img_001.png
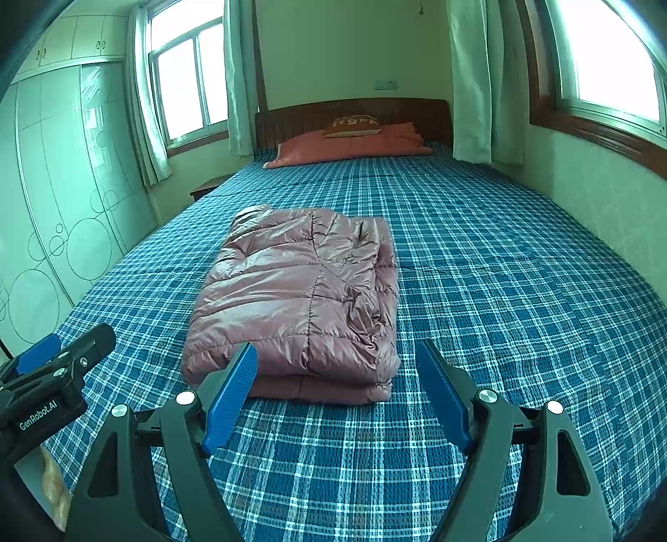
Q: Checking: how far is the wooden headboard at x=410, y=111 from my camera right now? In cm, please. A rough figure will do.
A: The distance between the lens and the wooden headboard at x=410, y=111 is 159 centimeters.
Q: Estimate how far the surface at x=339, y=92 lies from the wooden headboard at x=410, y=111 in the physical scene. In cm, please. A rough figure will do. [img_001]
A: The wooden headboard at x=410, y=111 and the surface at x=339, y=92 sit about 56 centimeters from each other.
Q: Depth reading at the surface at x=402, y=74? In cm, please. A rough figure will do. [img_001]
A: The distance from the camera to the surface at x=402, y=74 comes out to 147 centimeters.
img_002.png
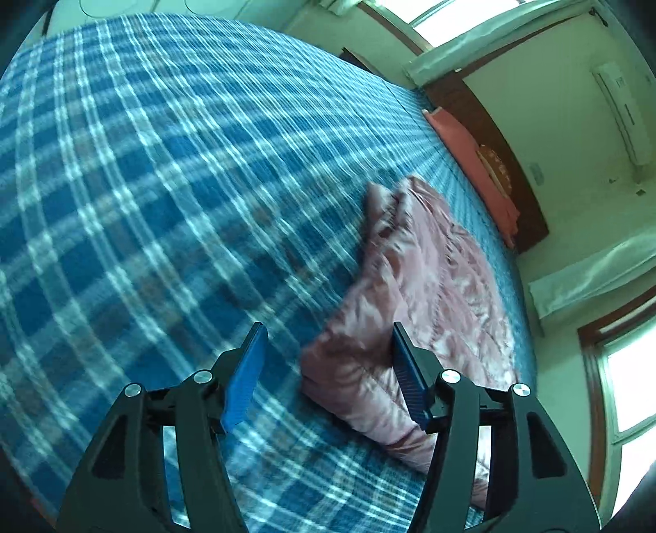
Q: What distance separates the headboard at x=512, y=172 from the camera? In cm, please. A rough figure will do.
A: The camera is separated from the headboard at x=512, y=172 by 139 centimeters.
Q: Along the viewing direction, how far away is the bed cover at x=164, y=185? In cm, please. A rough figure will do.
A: In camera coordinates, the bed cover at x=164, y=185 has a depth of 11 centimeters.
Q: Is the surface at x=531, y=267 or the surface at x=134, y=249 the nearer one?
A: Comparing how far the surface at x=531, y=267 and the surface at x=134, y=249 are from the camera, the nearer is the surface at x=134, y=249.
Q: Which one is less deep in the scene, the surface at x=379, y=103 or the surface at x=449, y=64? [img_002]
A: Of the two, the surface at x=379, y=103 and the surface at x=449, y=64, the one nearest the camera is the surface at x=379, y=103.
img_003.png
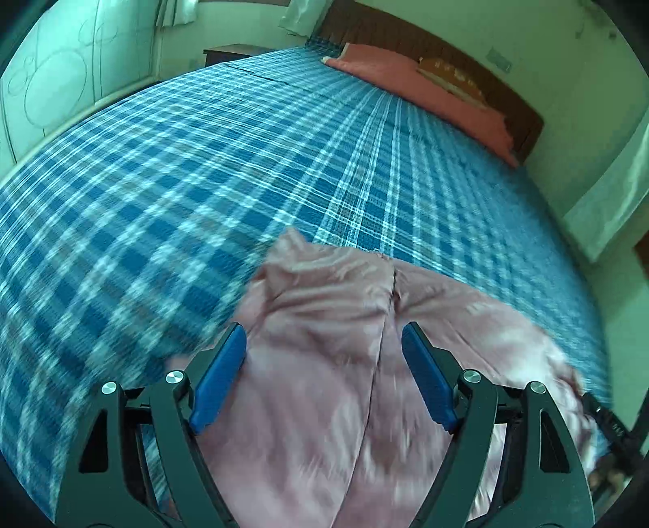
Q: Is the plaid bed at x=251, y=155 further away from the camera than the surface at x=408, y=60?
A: No.
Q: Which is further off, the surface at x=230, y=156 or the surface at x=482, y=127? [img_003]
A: Out of the surface at x=230, y=156 and the surface at x=482, y=127, the one further from the camera is the surface at x=482, y=127.
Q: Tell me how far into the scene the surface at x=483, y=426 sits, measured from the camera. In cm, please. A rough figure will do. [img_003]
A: Along the camera's viewing axis, the surface at x=483, y=426 is 5 centimeters out.
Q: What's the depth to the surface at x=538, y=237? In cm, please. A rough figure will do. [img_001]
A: The camera is separated from the surface at x=538, y=237 by 51 centimeters.
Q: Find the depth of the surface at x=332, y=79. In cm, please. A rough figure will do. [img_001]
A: From the lens, the surface at x=332, y=79 is about 154 centimeters away.
